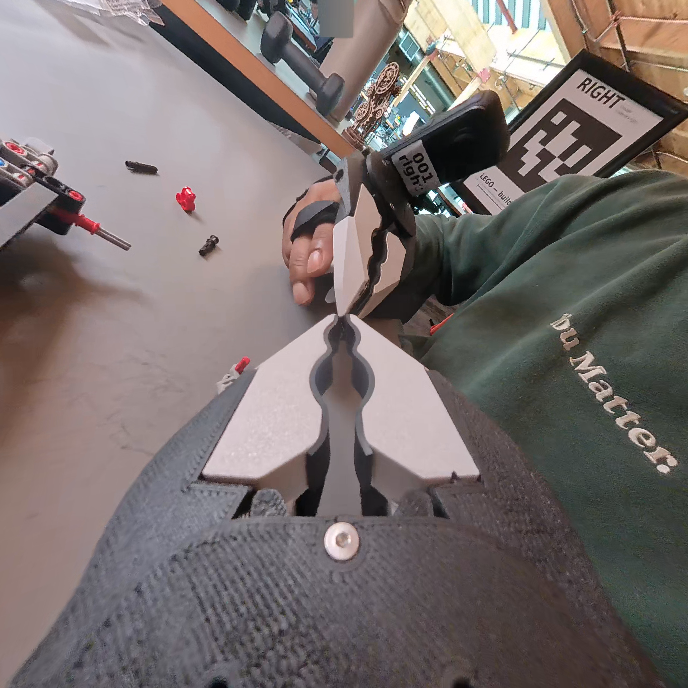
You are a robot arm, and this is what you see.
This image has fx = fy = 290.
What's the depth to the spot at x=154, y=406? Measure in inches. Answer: 5.6 inches or so.
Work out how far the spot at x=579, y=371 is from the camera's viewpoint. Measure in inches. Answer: Roughly 8.8 inches from the viewpoint.
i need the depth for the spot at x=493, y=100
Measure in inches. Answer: It's roughly 7.2 inches from the lens.
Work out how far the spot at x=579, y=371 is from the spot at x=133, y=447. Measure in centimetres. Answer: Just about 29.3 centimetres.
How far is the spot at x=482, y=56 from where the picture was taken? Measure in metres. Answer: Around 4.663 metres.
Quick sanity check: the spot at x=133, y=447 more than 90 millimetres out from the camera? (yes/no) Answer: yes
